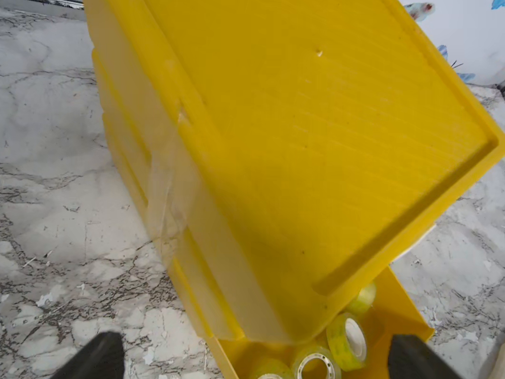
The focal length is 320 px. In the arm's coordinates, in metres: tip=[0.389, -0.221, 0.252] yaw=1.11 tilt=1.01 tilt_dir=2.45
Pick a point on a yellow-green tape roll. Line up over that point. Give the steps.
Yellow-green tape roll: pixel (347, 345)
Going straight down, the gripper lands at: (167, 353)
Gap right in the picture ≈ 0.160 m
Gap up in the picture ≈ 0.006 m
Picture right, in the arm's axes = (cos(yaw), sin(yaw)) = (cos(1.11), sin(1.11)) = (0.445, 0.896)
Picture up, in the arm's axes = (-sin(yaw), cos(yaw)) = (-0.896, 0.445)
Move = gap right × picture right + gap up × picture up = 0.160 × (0.445, 0.896) + 0.006 × (-0.896, 0.445) = (0.066, 0.146) m
New position = tip + move = (0.389, -0.221) + (0.066, 0.146) = (0.455, -0.075) m
Distance to move = √(0.066² + 0.146²) = 0.160 m
Lined up already (within 0.02 m)? 0.160 ≥ 0.02, so no
